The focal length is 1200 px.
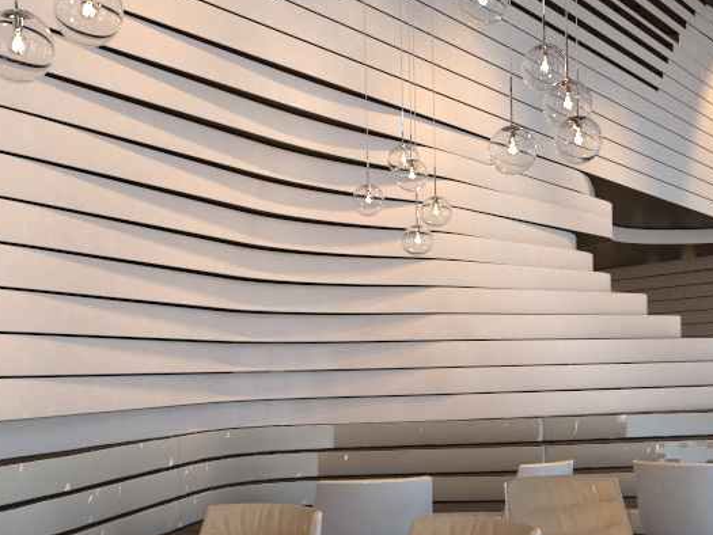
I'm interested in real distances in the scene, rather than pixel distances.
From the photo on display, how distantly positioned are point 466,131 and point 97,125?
11.9 ft

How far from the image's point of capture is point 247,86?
20.8ft

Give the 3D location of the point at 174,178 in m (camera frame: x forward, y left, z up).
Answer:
(5.99, 0.90, 0.43)

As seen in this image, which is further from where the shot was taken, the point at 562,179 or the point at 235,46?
the point at 562,179

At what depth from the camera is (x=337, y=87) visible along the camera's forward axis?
7097 millimetres

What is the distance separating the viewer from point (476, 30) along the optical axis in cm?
867

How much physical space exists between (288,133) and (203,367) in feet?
4.57

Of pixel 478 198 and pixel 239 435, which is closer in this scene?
pixel 239 435

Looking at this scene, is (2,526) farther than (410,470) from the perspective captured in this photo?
No

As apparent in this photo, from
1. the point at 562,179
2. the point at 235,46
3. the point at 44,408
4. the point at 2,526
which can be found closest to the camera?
the point at 2,526

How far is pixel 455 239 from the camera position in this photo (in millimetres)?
8166

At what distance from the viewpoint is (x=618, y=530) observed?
5192mm

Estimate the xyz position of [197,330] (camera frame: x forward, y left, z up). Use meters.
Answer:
(6.60, 0.88, -0.35)

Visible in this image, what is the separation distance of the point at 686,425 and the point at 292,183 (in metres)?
3.34

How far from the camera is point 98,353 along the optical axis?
5567 millimetres

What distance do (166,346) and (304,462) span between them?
5.79ft

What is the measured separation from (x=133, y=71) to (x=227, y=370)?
2.16 m

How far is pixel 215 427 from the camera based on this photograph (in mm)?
7305

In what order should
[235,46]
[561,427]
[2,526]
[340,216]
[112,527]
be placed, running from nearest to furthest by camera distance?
1. [2,526]
2. [112,527]
3. [235,46]
4. [340,216]
5. [561,427]

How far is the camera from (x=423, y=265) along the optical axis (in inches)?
313

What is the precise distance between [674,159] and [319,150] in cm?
648

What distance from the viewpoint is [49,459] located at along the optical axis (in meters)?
5.11

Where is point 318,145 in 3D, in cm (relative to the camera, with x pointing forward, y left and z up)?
(704, 22, 69)
